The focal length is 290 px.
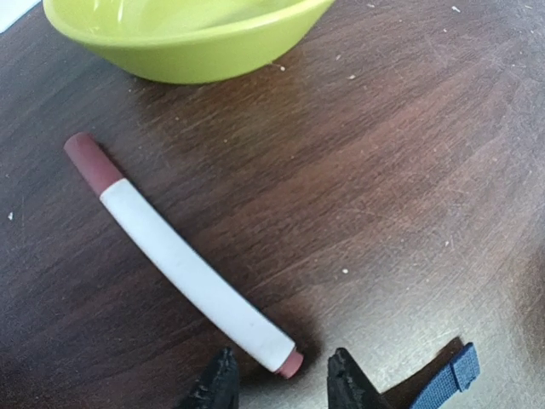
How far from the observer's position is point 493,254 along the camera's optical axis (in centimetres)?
11.4

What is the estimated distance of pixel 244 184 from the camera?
4.20 inches

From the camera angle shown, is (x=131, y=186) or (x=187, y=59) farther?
(x=131, y=186)

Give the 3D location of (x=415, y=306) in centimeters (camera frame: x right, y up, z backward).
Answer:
(5.7, -3.9, -10.8)

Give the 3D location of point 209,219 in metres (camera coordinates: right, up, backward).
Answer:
(-0.026, -0.002, -0.104)

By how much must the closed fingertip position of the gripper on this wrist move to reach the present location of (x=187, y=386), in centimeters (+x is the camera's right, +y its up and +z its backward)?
(-3.8, -1.6, -0.3)

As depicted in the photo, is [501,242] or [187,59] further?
[501,242]

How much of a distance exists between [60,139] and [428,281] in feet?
0.57

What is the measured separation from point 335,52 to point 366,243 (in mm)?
87

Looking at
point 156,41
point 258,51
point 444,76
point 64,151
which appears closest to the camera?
point 156,41

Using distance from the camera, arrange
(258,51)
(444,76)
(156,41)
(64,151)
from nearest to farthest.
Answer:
1. (156,41)
2. (258,51)
3. (64,151)
4. (444,76)

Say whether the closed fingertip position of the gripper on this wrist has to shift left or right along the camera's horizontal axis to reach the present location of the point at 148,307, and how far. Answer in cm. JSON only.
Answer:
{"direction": "left", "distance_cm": 5.1}

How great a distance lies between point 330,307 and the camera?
0.343 ft

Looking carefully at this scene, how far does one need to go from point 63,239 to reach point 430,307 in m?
0.16

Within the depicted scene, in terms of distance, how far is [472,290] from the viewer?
0.364 feet

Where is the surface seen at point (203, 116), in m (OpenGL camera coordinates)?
(-0.031, 0.039, -0.108)

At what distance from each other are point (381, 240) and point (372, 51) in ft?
0.29

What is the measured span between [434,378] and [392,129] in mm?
112

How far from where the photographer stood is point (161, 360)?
0.10m

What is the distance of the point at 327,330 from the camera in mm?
104

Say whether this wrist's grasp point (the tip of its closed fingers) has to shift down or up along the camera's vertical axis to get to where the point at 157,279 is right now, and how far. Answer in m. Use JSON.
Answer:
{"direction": "up", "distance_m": 0.028}

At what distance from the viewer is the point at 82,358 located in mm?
92

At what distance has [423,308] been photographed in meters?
0.11

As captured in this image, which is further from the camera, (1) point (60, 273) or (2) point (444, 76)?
(2) point (444, 76)

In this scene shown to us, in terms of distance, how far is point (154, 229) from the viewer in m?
0.09

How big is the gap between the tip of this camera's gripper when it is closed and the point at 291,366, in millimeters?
5

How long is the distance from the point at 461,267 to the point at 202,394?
4.58 inches
